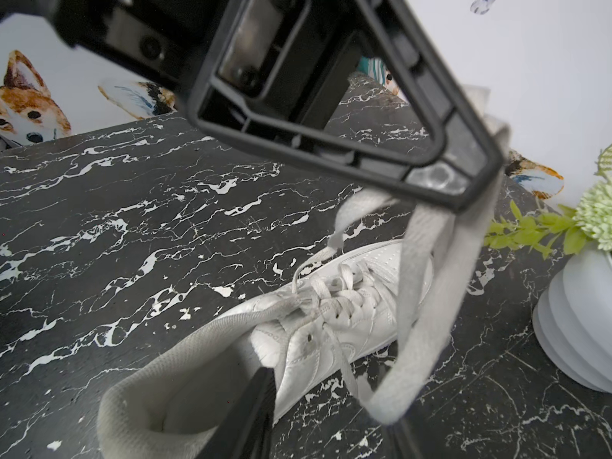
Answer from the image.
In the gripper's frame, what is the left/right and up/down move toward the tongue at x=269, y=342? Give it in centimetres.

Left 4.0 cm, then down 5.1 cm

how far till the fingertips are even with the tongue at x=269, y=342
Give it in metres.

~0.061 m

